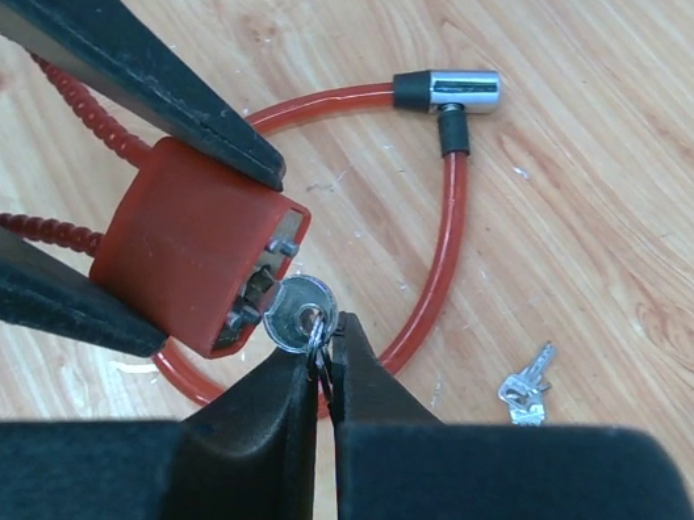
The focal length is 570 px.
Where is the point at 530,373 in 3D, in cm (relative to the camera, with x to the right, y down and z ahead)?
(9.8, 6.1, 30.1)

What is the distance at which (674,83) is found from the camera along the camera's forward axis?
13.46 inches

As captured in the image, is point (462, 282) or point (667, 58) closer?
point (462, 282)

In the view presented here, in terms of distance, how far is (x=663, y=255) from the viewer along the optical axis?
31.7cm

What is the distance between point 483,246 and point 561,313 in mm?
57

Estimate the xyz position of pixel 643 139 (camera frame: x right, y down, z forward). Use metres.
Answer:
(0.178, -0.072, 0.334)

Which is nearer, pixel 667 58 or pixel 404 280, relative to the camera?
pixel 404 280

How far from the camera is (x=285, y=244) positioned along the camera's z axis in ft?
0.356

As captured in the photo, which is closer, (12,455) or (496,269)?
(12,455)

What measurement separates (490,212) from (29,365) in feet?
0.896

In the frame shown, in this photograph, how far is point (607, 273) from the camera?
1.035 feet

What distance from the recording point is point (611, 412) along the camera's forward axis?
298 mm

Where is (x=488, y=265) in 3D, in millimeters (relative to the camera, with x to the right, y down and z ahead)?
(80, 3, 319)

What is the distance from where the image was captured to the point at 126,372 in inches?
12.25

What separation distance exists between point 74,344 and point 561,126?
0.310 meters

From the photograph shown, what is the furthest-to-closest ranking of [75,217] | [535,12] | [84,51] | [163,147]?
[535,12] → [75,217] → [163,147] → [84,51]

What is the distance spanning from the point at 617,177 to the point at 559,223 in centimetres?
4.6

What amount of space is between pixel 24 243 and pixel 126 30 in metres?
0.045

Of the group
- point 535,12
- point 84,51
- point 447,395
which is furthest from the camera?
point 535,12

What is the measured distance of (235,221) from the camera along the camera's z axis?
0.102 meters

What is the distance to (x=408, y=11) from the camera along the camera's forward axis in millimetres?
360

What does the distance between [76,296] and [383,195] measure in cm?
25.1

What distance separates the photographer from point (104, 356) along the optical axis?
0.314 metres
